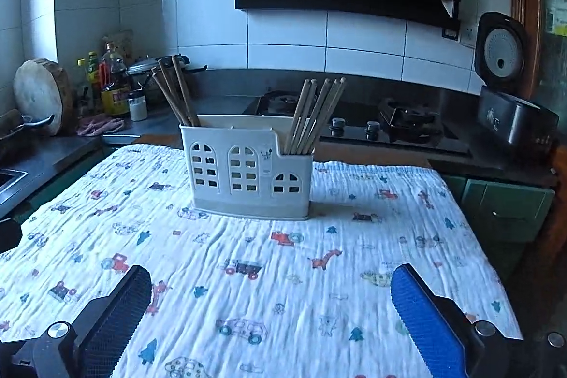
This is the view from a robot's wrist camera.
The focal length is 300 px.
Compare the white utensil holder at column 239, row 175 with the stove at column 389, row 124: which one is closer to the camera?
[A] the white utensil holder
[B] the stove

[A]

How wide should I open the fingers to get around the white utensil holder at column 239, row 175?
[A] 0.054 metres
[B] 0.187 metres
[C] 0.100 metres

[B]

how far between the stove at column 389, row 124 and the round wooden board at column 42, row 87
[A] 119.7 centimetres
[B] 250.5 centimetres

[A]

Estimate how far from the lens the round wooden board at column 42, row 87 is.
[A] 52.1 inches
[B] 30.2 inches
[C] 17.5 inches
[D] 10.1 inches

[B]

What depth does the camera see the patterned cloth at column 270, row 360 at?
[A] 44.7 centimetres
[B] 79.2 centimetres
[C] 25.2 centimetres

[C]

